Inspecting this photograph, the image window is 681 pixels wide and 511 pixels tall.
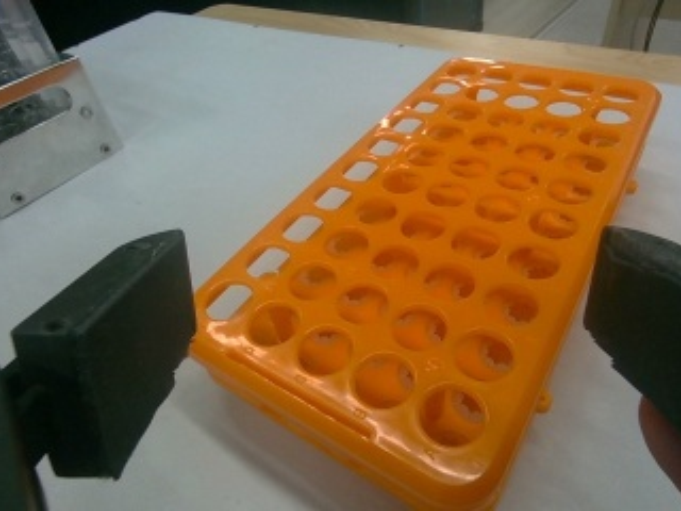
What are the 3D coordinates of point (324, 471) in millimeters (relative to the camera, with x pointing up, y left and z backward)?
(-80, 6, -172)

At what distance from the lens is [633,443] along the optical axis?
0.17m

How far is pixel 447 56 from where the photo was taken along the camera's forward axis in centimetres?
41.4

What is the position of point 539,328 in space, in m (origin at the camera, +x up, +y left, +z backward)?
(-0.023, -0.063, -0.145)

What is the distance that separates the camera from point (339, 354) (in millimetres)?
155

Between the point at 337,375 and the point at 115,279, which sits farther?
the point at 337,375

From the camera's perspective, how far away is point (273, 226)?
0.657 feet

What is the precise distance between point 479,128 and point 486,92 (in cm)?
4.8

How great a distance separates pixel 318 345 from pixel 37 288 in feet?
0.66

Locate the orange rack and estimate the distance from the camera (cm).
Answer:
(460, 245), 18.1 cm

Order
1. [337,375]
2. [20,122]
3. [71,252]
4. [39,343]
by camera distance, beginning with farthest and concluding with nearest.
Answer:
1. [20,122]
2. [71,252]
3. [337,375]
4. [39,343]

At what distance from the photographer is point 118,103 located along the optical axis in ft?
1.44

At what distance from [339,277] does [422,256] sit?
32 mm

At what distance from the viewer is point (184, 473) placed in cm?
18.0

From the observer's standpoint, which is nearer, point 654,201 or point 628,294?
point 628,294

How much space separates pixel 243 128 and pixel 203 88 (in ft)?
0.33

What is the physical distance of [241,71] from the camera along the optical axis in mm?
452

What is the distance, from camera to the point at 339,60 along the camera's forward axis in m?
0.44
